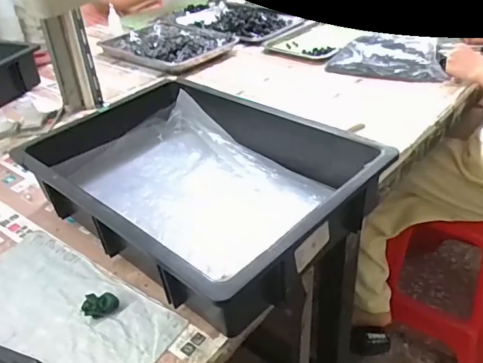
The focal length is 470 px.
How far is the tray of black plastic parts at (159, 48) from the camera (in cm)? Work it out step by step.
Endpoints: (98, 44), (238, 40)
Real size ≈ 38.9 cm
Size in the image = sqrt((238 - 98)^2 + (44 - 40)^2) = 140 px
Depth = focal length * real size / size in the image = 470 * 38.9 / 140 = 130.6 cm
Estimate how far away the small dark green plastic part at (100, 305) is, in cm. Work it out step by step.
Endpoints: (81, 307), (119, 303)
Real size ≈ 4.4 cm
Size in the image = sqrt((119 - 81)^2 + (307 - 303)^2) = 38 px
Depth = focal length * real size / size in the image = 470 * 4.4 / 38 = 54.4 cm
